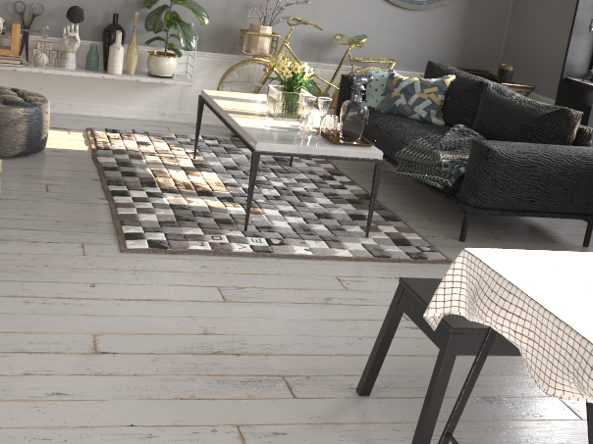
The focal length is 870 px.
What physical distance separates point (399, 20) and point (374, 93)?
1.08 metres

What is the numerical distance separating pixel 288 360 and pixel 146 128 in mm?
3701

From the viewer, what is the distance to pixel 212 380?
3.09m

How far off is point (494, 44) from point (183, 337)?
5254mm

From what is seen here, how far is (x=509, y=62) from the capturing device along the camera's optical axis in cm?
765

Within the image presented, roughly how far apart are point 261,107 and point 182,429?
2994 mm

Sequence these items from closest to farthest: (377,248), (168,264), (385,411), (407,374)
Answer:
(385,411) → (407,374) → (168,264) → (377,248)

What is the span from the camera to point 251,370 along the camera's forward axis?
126 inches

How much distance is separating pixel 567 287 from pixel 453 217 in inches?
133

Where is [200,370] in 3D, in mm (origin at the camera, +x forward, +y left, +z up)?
(3150, 345, -528)

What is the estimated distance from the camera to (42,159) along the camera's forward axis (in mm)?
5411

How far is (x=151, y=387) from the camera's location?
2978 millimetres

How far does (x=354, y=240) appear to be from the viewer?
474 centimetres

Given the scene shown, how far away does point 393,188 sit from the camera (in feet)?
19.7

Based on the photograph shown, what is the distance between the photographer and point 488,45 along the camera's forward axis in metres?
7.70

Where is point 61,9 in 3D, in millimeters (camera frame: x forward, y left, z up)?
(6488, 1814, 1641)

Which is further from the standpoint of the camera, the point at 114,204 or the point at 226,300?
the point at 114,204

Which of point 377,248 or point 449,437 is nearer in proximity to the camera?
point 449,437

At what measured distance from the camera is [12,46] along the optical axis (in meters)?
6.23

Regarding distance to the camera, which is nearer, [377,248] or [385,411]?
[385,411]

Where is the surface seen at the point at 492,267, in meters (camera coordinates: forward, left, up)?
(2.26, -0.49, -0.11)

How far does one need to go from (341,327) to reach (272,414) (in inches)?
32.1

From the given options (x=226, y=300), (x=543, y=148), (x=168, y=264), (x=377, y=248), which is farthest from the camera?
(x=543, y=148)
